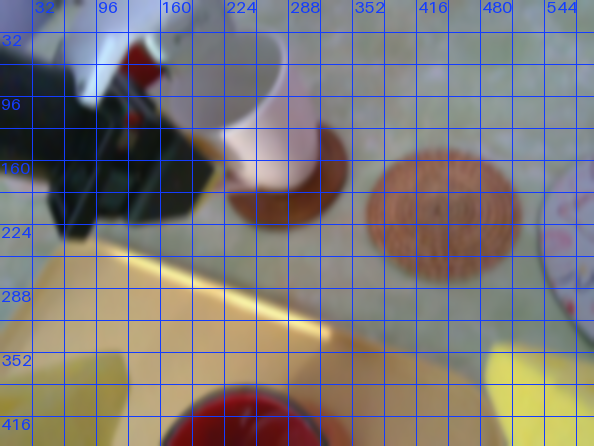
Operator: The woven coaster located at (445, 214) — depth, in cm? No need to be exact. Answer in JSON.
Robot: {"value_cm": 26}
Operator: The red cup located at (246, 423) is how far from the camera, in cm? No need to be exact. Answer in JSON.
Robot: {"value_cm": 21}
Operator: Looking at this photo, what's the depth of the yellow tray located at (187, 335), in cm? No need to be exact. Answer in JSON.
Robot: {"value_cm": 27}
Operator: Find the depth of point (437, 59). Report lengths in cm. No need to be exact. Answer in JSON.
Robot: {"value_cm": 34}
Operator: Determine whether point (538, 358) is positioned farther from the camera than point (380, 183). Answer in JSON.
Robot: {"value": false}
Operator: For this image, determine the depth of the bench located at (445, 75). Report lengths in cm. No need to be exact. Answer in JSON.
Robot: {"value_cm": 33}
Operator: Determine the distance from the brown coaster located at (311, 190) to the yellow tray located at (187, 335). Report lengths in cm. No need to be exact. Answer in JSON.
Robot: {"value_cm": 15}
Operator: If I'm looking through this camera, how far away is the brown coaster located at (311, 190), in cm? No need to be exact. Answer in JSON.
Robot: {"value_cm": 30}
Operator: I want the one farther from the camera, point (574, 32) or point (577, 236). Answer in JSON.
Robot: {"value": "point (574, 32)"}
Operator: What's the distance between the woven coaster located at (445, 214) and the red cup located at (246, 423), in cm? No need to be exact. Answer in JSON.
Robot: {"value_cm": 19}
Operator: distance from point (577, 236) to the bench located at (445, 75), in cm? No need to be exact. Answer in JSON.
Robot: {"value_cm": 18}
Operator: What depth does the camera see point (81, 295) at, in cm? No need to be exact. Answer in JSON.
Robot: {"value_cm": 32}
